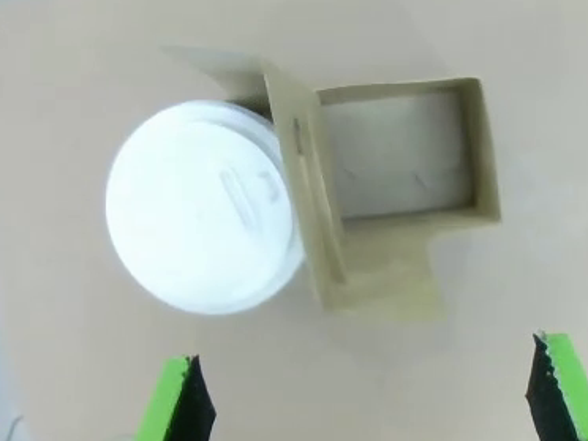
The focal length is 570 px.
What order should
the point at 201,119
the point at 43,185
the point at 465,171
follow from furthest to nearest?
the point at 43,185 > the point at 465,171 > the point at 201,119

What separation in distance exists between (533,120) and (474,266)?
11.2 centimetres

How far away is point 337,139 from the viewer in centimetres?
39.5

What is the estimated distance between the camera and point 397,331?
40.2 cm

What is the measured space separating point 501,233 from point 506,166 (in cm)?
4.7

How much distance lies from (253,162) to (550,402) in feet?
0.480

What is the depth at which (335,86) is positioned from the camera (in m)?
0.391

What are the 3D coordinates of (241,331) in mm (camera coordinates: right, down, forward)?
(-40, 82, 420)

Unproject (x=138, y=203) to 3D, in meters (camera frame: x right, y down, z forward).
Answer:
(-0.066, -0.007, 0.236)

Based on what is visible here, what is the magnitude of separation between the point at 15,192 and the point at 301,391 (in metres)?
0.281

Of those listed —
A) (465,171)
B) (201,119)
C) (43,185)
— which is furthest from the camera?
(43,185)

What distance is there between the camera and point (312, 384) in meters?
0.416

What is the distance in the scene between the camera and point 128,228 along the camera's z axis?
9.38 inches

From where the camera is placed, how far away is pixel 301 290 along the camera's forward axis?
411mm

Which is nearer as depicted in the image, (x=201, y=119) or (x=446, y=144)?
(x=201, y=119)

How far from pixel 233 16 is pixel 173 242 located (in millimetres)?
225

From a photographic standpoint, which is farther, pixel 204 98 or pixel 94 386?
pixel 94 386

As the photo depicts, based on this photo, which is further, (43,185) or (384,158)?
(43,185)

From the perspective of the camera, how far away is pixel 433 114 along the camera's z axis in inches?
15.03

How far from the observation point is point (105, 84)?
1.370ft

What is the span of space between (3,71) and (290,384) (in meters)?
0.345

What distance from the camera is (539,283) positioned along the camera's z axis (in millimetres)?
383

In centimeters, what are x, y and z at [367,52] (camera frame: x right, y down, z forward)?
(5.0, -11.7, 38.6)
